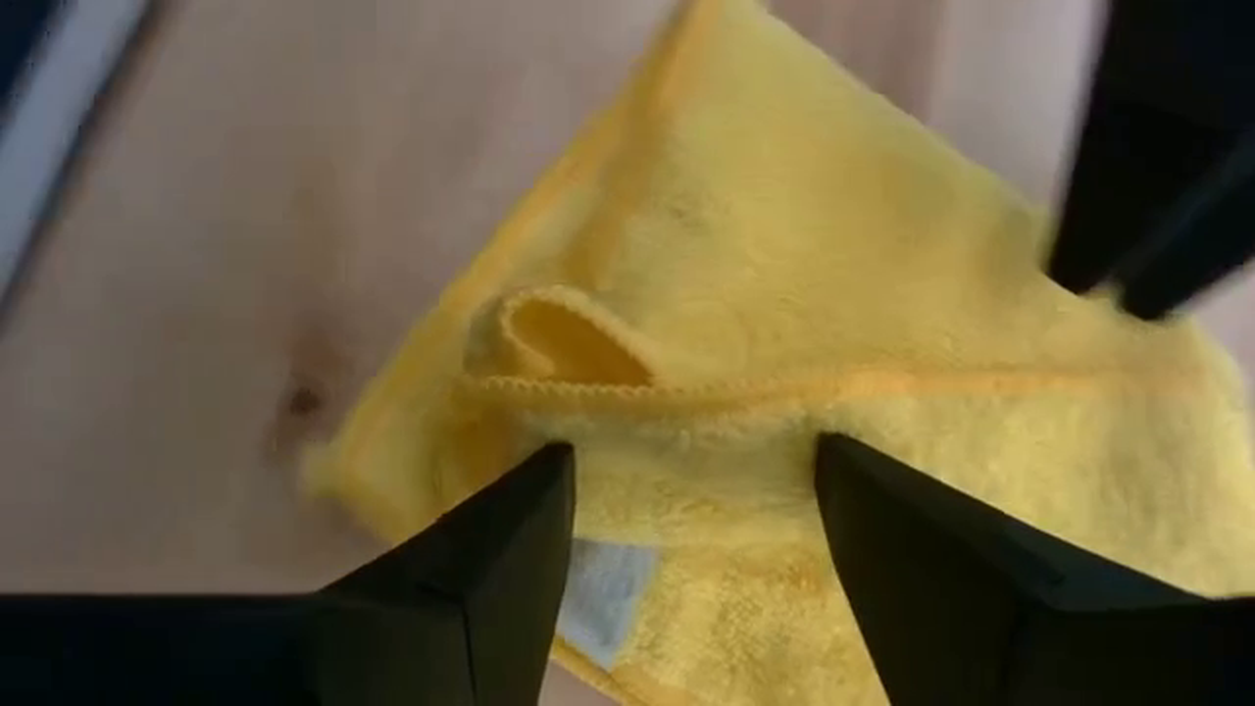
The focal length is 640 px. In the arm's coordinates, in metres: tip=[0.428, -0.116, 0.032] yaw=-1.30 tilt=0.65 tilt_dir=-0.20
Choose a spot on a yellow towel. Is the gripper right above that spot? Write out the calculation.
Yellow towel: pixel (755, 281)
Spot straight below the gripper: (690, 471)
Offset right in the picture ≈ 0.018 m
Offset up in the picture ≈ 0.039 m
Picture right, in the arm's axes = (cos(yaw), sin(yaw)) = (cos(-1.30), sin(-1.30)) = (0.267, -0.964)
Picture up, in the arm's axes = (-sin(yaw), cos(yaw)) = (0.964, 0.267)
Move = offset right × picture right + offset up × picture up = 0.018 × (0.267, -0.964) + 0.039 × (0.964, 0.267) = (0.042, -0.007) m
New position = tip + move = (0.428, -0.116) + (0.042, -0.007) = (0.470, -0.123) m
Distance to move = √(0.042² + (-0.007)²) = 0.043 m
Lined up (within 0.02 m)? 0.043 ≥ 0.02, so no
